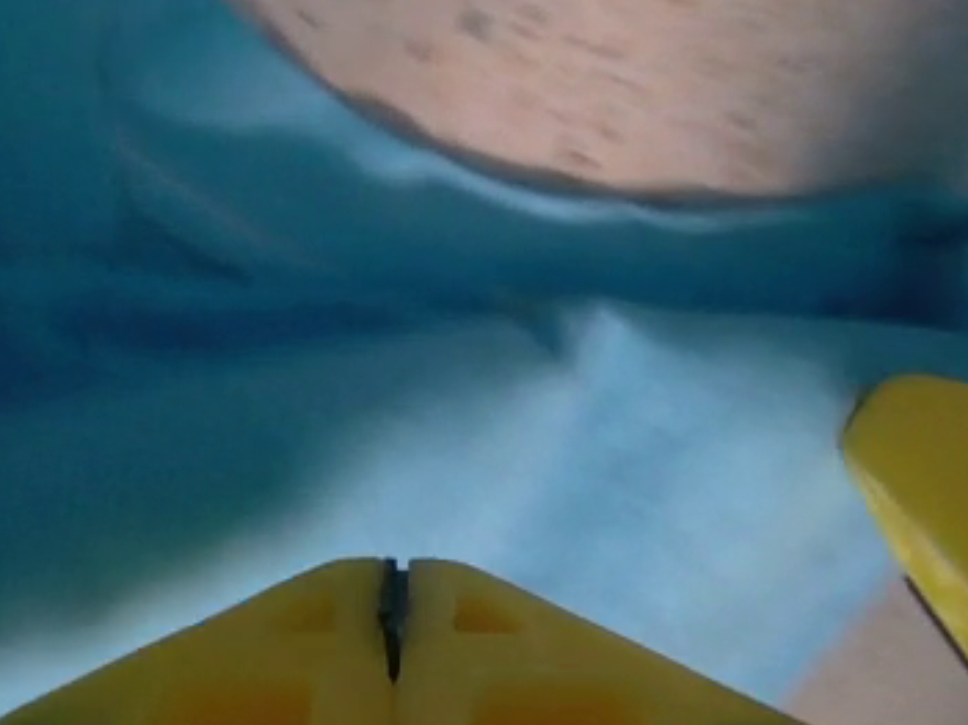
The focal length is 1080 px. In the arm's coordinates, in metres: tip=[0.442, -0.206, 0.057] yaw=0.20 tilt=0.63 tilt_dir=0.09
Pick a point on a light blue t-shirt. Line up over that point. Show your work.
Light blue t-shirt: pixel (51, 288)
Going straight down, the gripper lands at: (236, 439)
Gap right in the picture ≈ -0.013 m
Gap up in the picture ≈ 0.019 m
Picture right, in the arm's axes = (cos(yaw), sin(yaw)) = (cos(0.20), sin(0.20)) = (0.980, 0.199)
Picture up, in the arm's axes = (-sin(yaw), cos(yaw)) = (-0.199, 0.980)
Move = gap right · picture right + gap up · picture up = -0.013 · (0.980, 0.199) + 0.019 · (-0.199, 0.980) = (-0.017, 0.016) m
New position = tip + move = (0.442, -0.206) + (-0.017, 0.016) = (0.425, -0.190) m
Length of the move = √((-0.017)² + 0.016²) = 0.023 m
Lined up before the move (within 0.02 m)? 0.023 ≥ 0.02, so no
